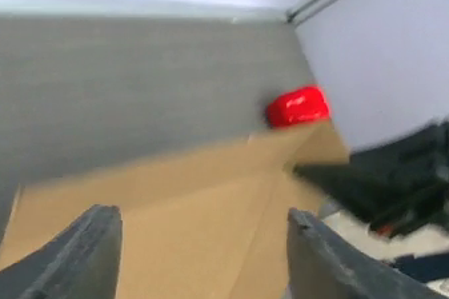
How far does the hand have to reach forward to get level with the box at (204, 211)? 136 millimetres
